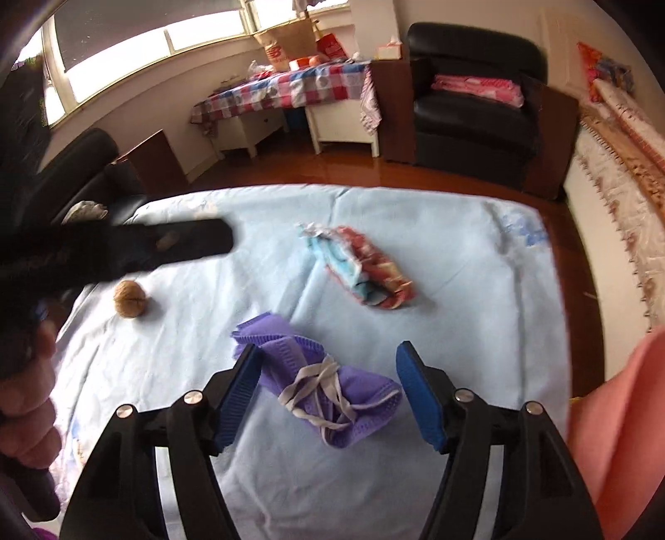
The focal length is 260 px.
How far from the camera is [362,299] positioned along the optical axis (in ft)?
0.48

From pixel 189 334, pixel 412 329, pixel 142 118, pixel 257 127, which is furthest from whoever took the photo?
pixel 257 127

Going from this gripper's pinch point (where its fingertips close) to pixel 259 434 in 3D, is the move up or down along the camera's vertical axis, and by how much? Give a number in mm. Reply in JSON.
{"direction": "down", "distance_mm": 48}

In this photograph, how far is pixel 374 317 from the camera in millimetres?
151

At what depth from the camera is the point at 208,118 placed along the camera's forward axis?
1359mm

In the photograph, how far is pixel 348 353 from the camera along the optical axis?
0.464ft

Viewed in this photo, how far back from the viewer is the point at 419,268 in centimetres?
16.1

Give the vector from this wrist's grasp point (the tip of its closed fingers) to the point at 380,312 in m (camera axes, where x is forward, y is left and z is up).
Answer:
(0.023, -0.029, 0.018)

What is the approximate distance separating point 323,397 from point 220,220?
9.3 cm

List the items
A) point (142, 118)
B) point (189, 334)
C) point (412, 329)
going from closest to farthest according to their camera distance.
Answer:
point (412, 329) < point (189, 334) < point (142, 118)

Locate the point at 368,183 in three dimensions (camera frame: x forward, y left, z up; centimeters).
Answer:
(110.6, -17.1, 45.2)

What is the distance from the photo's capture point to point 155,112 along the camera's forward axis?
1086 millimetres

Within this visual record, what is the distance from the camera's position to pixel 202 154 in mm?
1570

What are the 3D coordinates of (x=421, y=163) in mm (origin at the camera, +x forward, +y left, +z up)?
(1070, -433, 569)

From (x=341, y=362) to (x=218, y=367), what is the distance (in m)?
0.08

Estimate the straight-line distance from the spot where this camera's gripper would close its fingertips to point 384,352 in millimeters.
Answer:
30

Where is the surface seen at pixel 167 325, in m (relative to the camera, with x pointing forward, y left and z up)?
(0.178, 0.134, -0.035)

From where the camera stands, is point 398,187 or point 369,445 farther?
point 398,187

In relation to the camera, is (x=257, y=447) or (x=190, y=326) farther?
(x=190, y=326)

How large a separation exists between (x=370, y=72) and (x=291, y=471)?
1.23 metres

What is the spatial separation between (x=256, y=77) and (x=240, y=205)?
1.69 m

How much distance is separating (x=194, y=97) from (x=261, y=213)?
1.87 meters

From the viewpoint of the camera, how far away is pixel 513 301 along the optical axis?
12.6 cm

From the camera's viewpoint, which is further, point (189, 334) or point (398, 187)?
point (398, 187)

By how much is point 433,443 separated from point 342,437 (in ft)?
0.16

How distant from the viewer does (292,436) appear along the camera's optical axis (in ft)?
0.39

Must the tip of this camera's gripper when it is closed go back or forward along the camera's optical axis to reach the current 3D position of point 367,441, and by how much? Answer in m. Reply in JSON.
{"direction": "back", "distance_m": 0.019}
